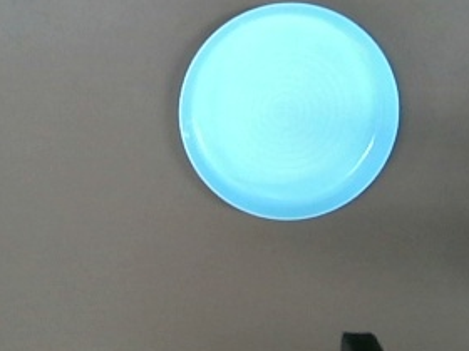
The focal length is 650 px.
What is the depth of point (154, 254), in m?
0.591
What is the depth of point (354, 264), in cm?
58.4
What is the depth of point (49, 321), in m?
0.604
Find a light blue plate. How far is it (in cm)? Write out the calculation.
Location: (290, 101)
Edges: (180, 111), (397, 111)
Size in the image = 397 - 180 = 217 px
Actual size ≈ 18.5 cm
Depth = focal length · actual size / size in the image = 650 · 18.5 / 217 = 55.4 cm
